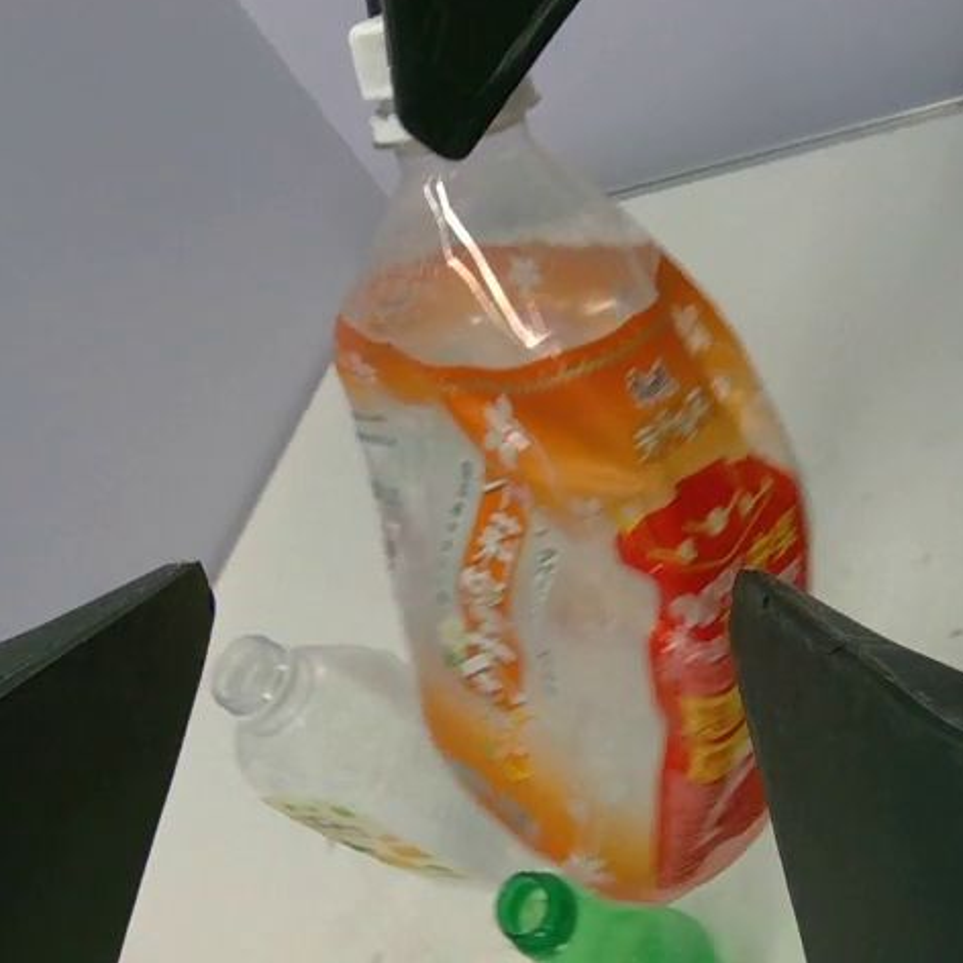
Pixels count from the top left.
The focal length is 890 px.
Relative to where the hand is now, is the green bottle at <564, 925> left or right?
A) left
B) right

B

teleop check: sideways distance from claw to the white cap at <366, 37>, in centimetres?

1.8 centimetres left

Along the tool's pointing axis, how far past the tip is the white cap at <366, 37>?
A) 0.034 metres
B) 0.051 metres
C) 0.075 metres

C

